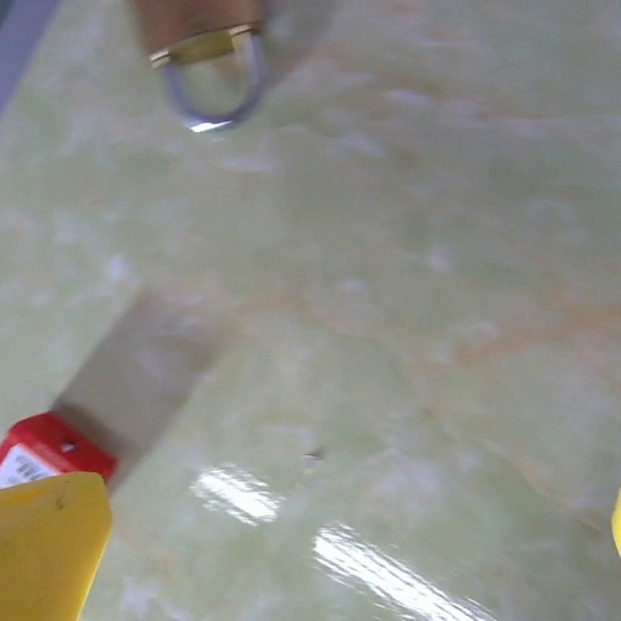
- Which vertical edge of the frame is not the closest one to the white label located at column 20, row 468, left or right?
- right
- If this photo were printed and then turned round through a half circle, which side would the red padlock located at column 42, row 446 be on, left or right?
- right
